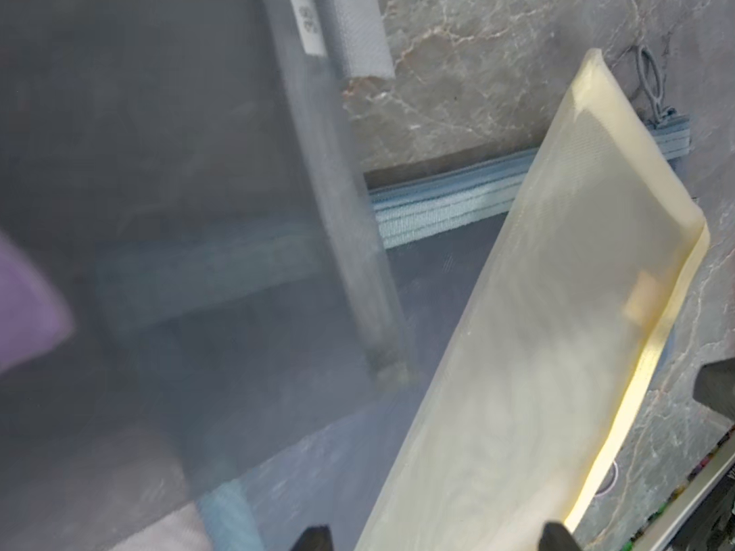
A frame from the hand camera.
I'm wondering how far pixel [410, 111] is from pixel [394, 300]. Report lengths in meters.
0.054m

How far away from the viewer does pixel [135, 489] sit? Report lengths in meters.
0.120m

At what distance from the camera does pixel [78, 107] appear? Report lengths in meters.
0.102m

